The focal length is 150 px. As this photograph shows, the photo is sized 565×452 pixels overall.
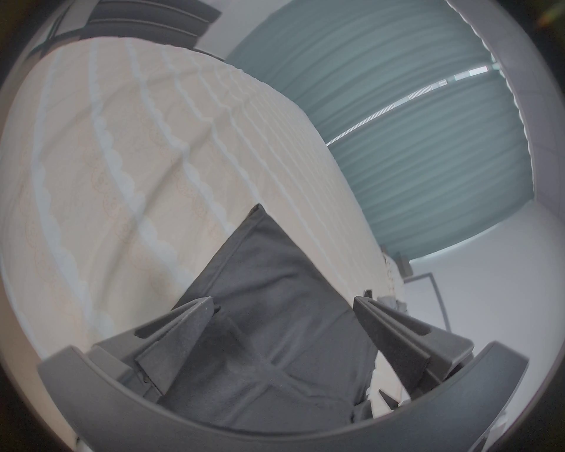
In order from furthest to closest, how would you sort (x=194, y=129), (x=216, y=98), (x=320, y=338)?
(x=216, y=98), (x=320, y=338), (x=194, y=129)

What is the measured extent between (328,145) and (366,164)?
402 millimetres

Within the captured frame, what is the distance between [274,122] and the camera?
42.1cm

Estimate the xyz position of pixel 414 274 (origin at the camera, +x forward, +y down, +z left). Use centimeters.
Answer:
(146.2, 59.1, -163.0)

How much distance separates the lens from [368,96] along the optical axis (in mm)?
974

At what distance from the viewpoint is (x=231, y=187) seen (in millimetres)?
200

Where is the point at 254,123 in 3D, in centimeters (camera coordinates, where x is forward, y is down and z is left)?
(31.9, -24.3, 6.4)

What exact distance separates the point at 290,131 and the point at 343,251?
1.476 feet

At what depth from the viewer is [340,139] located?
1262 mm

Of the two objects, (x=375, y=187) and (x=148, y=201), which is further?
(x=375, y=187)

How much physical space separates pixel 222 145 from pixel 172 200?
0.131 meters

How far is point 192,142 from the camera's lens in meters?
0.165

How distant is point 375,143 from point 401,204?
0.662 meters

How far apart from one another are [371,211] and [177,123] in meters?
1.705

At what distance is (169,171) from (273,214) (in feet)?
0.531

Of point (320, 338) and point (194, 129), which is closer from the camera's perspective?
point (194, 129)

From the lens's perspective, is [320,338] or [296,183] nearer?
[320,338]

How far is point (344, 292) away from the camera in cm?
35.2

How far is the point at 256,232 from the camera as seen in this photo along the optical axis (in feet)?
0.653

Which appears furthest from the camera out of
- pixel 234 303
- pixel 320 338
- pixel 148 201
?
pixel 320 338

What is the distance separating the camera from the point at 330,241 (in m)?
0.395

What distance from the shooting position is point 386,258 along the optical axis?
1387mm

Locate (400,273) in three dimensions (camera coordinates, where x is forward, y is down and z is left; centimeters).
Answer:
(152.2, 57.3, -144.8)
